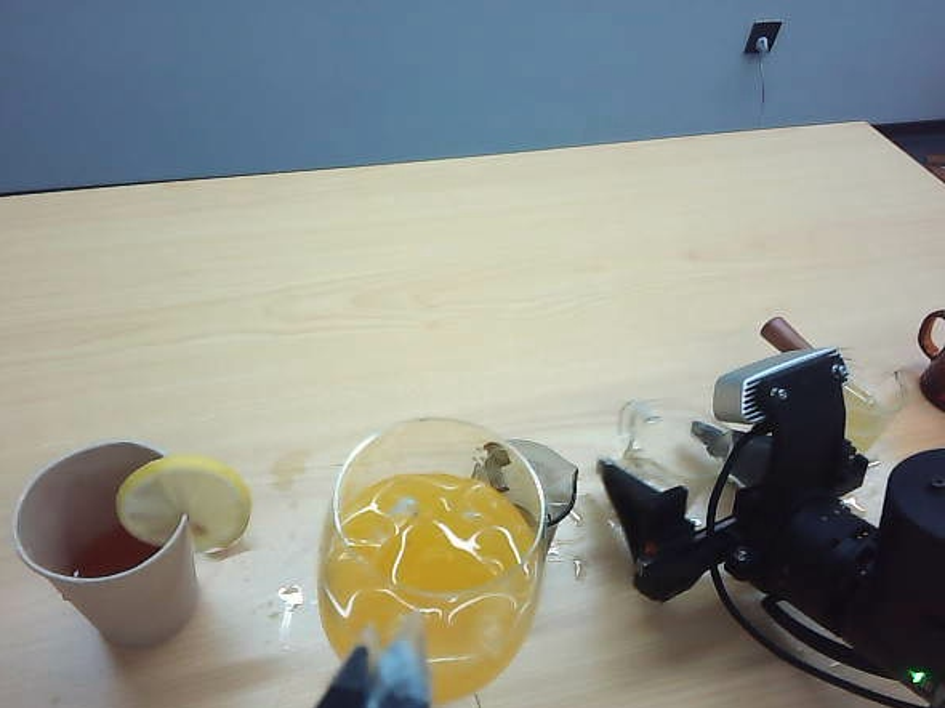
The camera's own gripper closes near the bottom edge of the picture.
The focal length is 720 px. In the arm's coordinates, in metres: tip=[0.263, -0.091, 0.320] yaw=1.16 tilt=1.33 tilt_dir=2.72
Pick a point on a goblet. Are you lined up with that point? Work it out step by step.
Goblet: pixel (433, 553)
Where the gripper would land if it went straight down: below the picture
Error right in the picture ≈ 0.008 m
Error up in the picture ≈ 0.096 m
Picture right, in the arm's axes = (cos(yaw), sin(yaw)) = (cos(1.16), sin(1.16)) = (0.399, 0.917)
Picture up, in the arm's axes = (-sin(yaw), cos(yaw)) = (-0.917, 0.399)
Move = error right · picture right + error up · picture up = 0.008 · (0.399, 0.917) + 0.096 · (-0.917, 0.399) = (-0.085, 0.046) m
Goal = tip + move = (0.263, -0.091) + (-0.085, 0.046) = (0.178, -0.045) m
Distance to move = √((-0.085)² + 0.046²) = 0.097 m
Lined up (within 0.02 m)? 0.097 ≥ 0.02, so no
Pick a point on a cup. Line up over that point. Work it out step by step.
Cup: pixel (660, 438)
Where the gripper would land if it went straight down: below the picture
Error right in the picture ≈ 0.165 m
Error up in the picture ≈ 0.305 m
Picture right, in the arm's axes = (cos(yaw), sin(yaw)) = (cos(1.16), sin(1.16)) = (0.399, 0.917)
Picture up, in the arm's axes = (-sin(yaw), cos(yaw)) = (-0.917, 0.399)
Move = error right · picture right + error up · picture up = 0.165 · (0.399, 0.917) + 0.305 · (-0.917, 0.399) = (-0.214, 0.273) m
Goal = tip + move = (0.263, -0.091) + (-0.214, 0.273) = (0.049, 0.182) m
Distance to move = √((-0.214)² + 0.273²) = 0.347 m
Lined up before moving (within 0.02 m)? 0.347 ≥ 0.02, so no
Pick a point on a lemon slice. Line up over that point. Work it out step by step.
Lemon slice: pixel (184, 502)
Where the gripper would land if it went straight down: below the picture
Error right in the picture ≈ -0.105 m
Error up in the picture ≈ 0.163 m
Picture right, in the arm's axes = (cos(yaw), sin(yaw)) = (cos(1.16), sin(1.16)) = (0.399, 0.917)
Picture up, in the arm's axes = (-sin(yaw), cos(yaw)) = (-0.917, 0.399)
Move = error right · picture right + error up · picture up = -0.105 · (0.399, 0.917) + 0.163 · (-0.917, 0.399) = (-0.191, -0.031) m
Goal = tip + move = (0.263, -0.091) + (-0.191, -0.031) = (0.072, -0.122) m
Distance to move = √((-0.191)² + (-0.031)²) = 0.193 m
Lined up before moving (within 0.02 m)? 0.193 ≥ 0.02, so no
